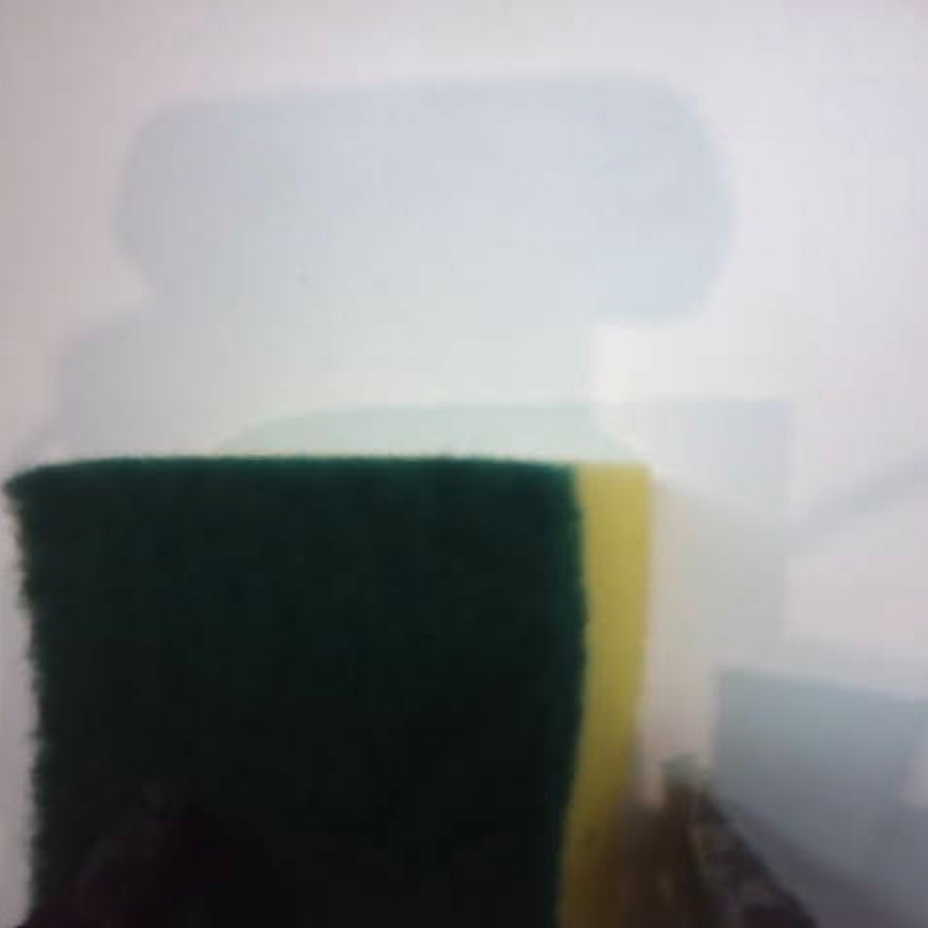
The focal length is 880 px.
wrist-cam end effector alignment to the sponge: Left 0.7 centimeters; up 1.9 centimeters
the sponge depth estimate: 8.8 centimeters
